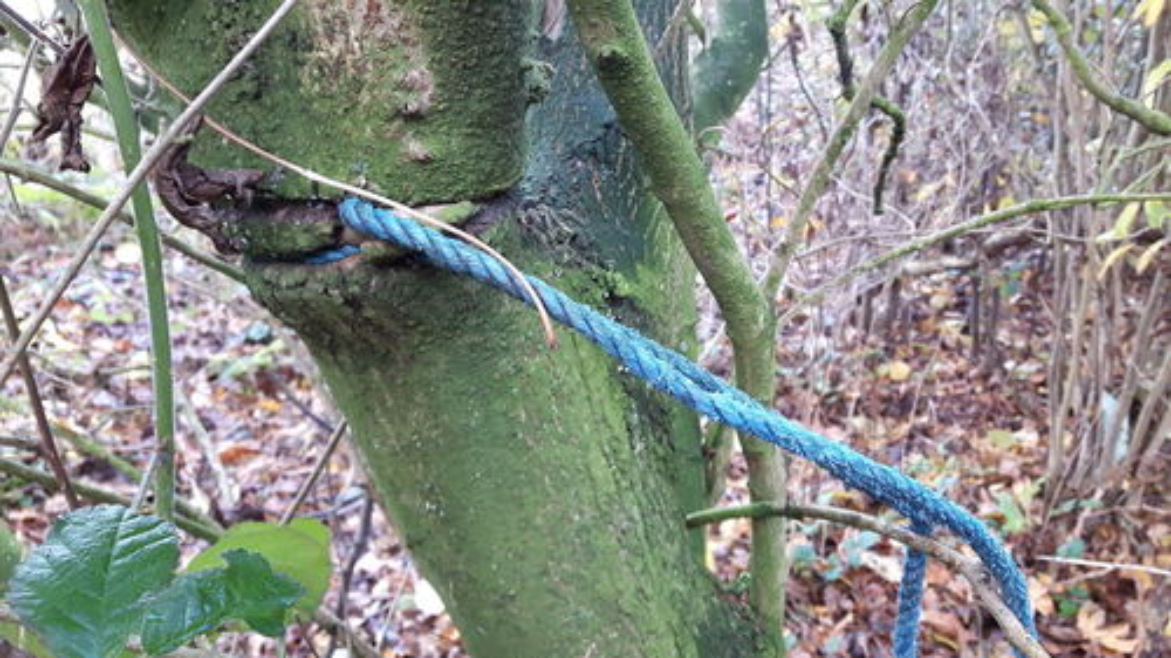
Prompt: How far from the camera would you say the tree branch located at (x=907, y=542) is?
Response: 85.1 cm

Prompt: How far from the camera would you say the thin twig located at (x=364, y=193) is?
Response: 69.9 cm

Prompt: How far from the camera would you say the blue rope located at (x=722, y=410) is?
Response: 76.5 cm

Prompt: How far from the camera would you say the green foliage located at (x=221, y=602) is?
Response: 67.4 cm

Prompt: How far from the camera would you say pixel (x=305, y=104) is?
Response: 72.6 cm

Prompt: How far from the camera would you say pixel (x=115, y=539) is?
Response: 65.7 cm

